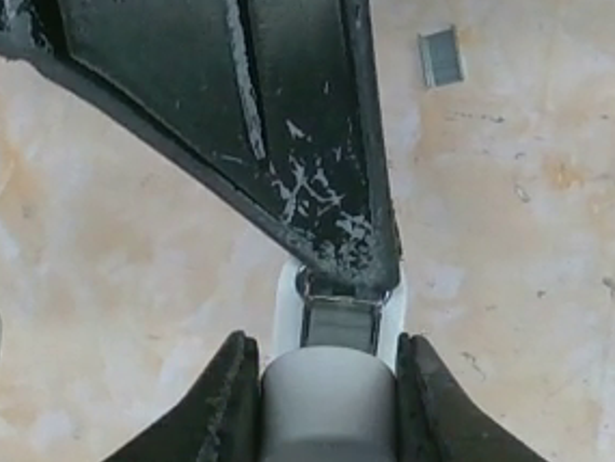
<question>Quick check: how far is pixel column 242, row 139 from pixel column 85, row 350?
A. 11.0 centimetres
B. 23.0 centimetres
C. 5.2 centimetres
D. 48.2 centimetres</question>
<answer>B</answer>
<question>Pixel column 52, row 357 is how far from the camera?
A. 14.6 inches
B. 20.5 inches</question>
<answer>A</answer>
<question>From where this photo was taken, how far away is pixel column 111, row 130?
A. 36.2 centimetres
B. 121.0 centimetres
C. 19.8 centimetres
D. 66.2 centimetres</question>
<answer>A</answer>
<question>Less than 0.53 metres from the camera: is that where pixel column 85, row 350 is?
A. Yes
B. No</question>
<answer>A</answer>
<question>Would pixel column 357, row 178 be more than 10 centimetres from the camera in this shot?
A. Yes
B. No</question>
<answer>A</answer>
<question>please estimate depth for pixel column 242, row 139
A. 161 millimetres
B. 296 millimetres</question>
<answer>A</answer>
